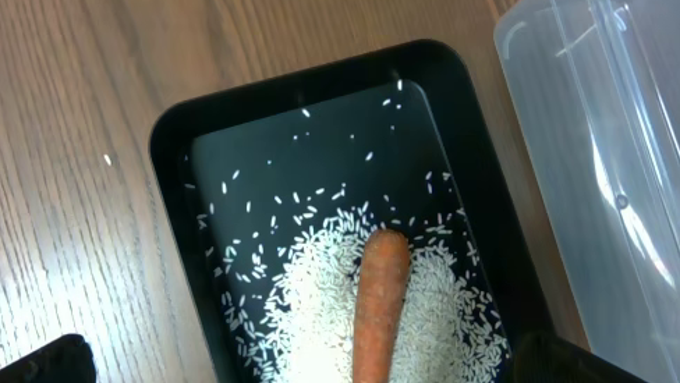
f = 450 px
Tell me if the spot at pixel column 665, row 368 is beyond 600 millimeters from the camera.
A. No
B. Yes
A. No
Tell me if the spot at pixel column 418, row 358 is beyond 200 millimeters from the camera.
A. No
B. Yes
B. Yes
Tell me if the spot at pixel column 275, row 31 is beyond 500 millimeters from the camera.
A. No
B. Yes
A. No
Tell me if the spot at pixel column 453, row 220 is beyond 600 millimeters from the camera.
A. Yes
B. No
B. No
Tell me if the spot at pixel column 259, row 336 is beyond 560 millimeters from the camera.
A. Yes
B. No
B. No
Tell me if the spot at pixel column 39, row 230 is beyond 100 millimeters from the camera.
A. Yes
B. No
A. Yes
